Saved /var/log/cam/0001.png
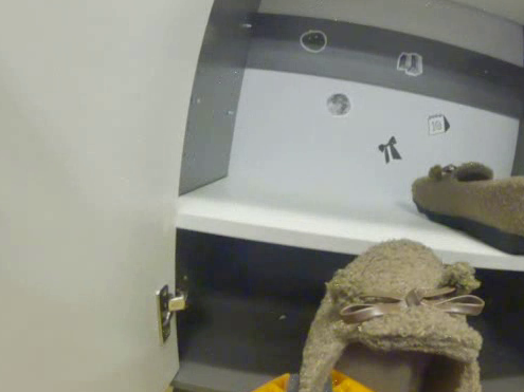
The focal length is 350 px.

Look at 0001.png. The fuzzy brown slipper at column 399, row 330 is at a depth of 4.7 inches.
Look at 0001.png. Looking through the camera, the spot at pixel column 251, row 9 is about 18.7 inches away.
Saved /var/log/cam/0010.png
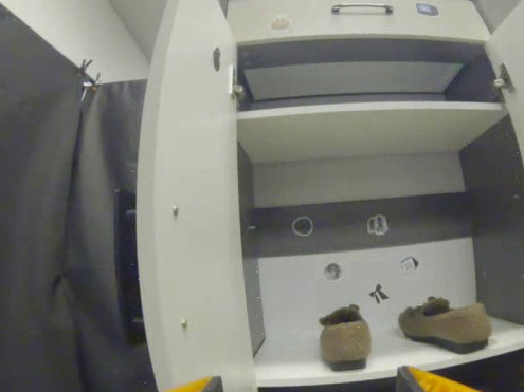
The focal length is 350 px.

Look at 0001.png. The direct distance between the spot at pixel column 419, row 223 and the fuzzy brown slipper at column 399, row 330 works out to 11.7 inches.
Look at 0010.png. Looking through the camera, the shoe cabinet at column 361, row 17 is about 21.6 inches away.
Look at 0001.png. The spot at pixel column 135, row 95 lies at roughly 7.5 inches from the camera.
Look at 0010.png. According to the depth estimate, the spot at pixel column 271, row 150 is 28.9 inches from the camera.
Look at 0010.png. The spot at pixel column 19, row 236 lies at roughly 33.0 inches from the camera.
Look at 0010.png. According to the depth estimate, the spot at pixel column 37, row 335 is 30.5 inches from the camera.
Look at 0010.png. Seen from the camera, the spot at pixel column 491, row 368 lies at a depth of 20.6 inches.
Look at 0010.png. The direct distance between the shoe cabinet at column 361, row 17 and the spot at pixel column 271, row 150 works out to 14.8 inches.
